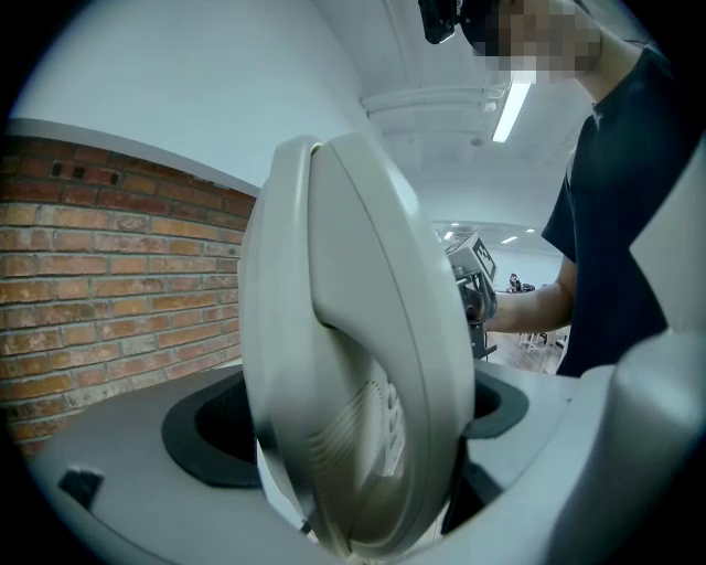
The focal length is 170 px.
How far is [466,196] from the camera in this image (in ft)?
7.81

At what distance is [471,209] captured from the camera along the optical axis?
7.839 ft

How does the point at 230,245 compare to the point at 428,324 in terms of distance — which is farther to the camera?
the point at 230,245

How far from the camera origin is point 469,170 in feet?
7.36

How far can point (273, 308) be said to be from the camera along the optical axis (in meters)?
0.07

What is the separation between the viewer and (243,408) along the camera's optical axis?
0.07 m

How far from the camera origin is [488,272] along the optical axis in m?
0.17

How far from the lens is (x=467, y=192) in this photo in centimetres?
235.8

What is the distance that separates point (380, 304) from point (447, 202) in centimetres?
322.2

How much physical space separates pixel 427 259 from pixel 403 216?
0.81 inches

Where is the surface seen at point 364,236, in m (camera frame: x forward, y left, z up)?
(0.071, -0.004, 0.019)

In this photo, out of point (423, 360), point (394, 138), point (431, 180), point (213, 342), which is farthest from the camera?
point (431, 180)

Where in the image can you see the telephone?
(353,353)

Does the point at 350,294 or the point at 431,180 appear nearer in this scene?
the point at 350,294

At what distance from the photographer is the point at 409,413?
0.06 meters

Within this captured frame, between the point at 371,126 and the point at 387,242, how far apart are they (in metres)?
2.19

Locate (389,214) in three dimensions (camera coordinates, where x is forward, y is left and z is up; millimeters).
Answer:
(67, -15, 28)

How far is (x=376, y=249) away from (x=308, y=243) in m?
0.04
